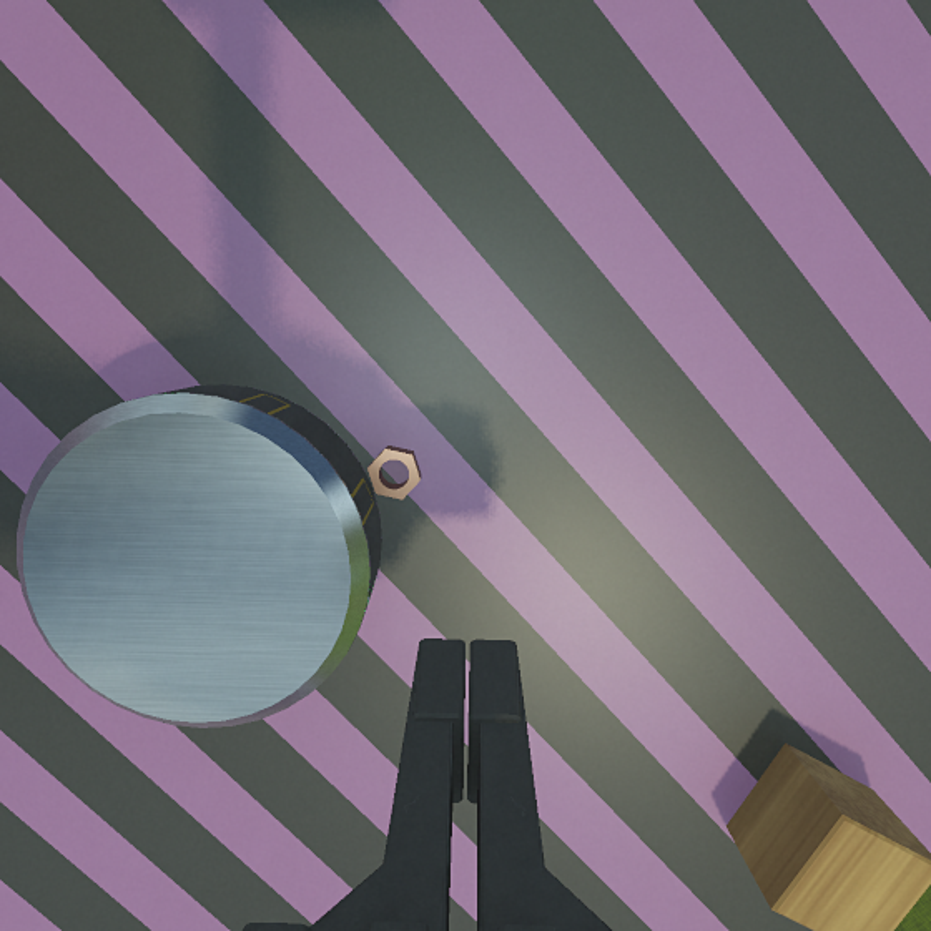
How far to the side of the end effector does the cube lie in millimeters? right by 95 mm
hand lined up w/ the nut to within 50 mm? yes
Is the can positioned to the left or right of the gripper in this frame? left
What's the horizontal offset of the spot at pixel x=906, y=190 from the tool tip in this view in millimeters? right by 114 mm
